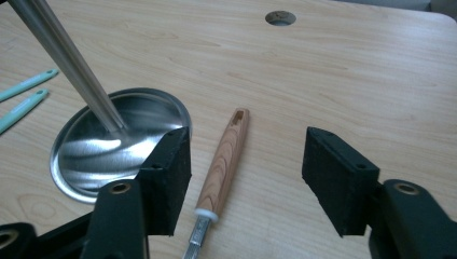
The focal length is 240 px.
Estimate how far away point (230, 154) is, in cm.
20.9
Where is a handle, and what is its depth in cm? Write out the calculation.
Location: (222, 168)
Edges: (213, 159), (235, 167)
Apparent span = sqrt((235 - 213)**2 + (167 - 159)**2) = 23 px
Physical span ~ 2.0 cm
Distance = focal length * physical span / apparent span = 240 * 2.0 / 23 = 20.9 cm
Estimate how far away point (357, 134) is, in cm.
23.6
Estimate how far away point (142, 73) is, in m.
0.313
